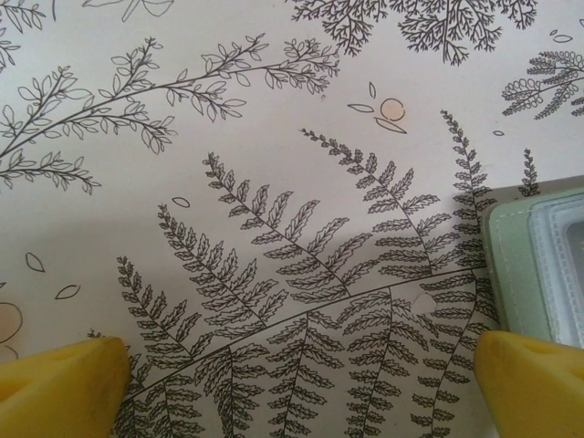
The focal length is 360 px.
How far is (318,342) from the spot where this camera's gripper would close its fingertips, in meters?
0.007

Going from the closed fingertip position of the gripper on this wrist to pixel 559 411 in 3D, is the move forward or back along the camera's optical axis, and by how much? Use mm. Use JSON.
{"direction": "back", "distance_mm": 28}

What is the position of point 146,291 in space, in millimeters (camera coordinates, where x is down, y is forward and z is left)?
(20, 97, 41)

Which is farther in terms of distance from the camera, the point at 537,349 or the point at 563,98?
the point at 563,98

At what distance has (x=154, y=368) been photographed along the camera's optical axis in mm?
95

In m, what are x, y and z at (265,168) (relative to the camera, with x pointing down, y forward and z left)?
(-0.015, 0.103, 0.009)

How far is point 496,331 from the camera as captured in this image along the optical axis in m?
0.087

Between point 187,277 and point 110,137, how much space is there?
4.6 centimetres

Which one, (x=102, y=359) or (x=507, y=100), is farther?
(x=507, y=100)

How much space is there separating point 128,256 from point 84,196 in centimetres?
2.1

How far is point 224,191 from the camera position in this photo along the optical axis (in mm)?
102

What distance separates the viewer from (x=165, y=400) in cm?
9.5

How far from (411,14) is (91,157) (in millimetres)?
107

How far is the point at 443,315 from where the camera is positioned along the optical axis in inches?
3.98

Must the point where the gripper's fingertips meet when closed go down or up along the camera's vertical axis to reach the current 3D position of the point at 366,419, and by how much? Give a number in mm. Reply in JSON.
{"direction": "down", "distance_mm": 20}

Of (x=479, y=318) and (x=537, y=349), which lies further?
(x=479, y=318)

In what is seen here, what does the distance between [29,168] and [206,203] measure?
0.051m

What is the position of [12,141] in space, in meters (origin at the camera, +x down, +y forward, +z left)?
(-0.022, 0.100, 0.080)

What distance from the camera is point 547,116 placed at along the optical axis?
110 mm

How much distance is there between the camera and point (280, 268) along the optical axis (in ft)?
0.328

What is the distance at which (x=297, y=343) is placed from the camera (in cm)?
9.8

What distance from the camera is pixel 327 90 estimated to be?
0.350 feet

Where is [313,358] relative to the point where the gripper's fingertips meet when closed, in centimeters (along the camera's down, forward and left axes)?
(0.4, 0.4, -0.3)

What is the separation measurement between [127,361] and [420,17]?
0.437 feet

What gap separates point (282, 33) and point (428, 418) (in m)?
0.120
